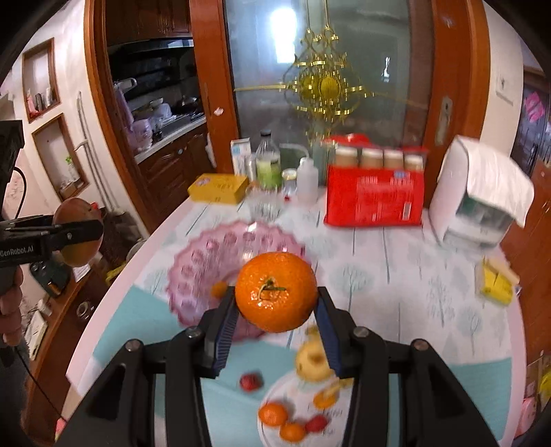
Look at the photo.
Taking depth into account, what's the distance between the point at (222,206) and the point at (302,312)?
0.582 metres

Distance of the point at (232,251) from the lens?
0.470 metres

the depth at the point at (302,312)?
0.095 metres

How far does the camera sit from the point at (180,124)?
1.402 metres

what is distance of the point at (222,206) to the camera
0.634 metres

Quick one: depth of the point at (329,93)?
0.482 metres

